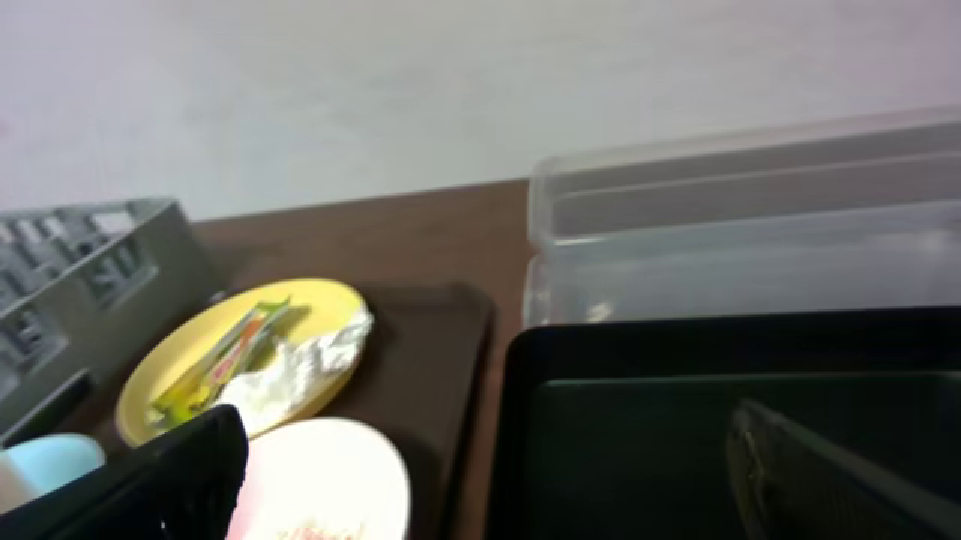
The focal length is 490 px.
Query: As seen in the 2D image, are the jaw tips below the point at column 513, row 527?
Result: No
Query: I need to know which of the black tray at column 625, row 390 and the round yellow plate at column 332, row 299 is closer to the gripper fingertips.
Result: The black tray
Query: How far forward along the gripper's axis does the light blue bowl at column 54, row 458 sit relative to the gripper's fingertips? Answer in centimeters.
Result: Around 13.5 cm
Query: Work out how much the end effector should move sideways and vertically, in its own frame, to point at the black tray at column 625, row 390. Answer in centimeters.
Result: 9.2 cm right / 12.5 cm down
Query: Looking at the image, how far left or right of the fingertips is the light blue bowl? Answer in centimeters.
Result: 24.4 cm left
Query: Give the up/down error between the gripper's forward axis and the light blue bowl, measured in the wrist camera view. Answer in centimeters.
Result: 14.5 cm down
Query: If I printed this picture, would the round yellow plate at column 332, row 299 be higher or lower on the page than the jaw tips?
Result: Higher
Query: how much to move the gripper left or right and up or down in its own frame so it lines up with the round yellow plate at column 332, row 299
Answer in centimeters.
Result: 12.5 cm left / 12.6 cm down
